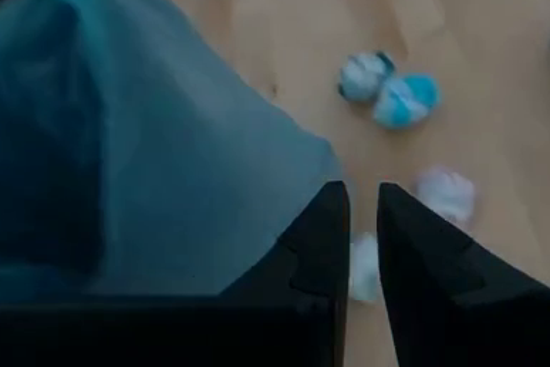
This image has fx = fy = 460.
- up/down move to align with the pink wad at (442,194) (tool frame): 11.7 centimetres down
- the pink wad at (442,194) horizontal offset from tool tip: 8.7 centimetres to the right
